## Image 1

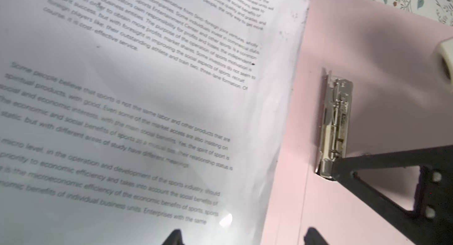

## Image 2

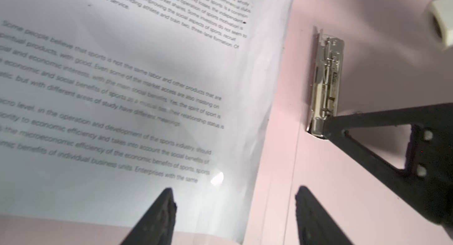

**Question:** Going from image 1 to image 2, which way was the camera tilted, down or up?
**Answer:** Down.

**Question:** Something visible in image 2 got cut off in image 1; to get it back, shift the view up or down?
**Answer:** Down.

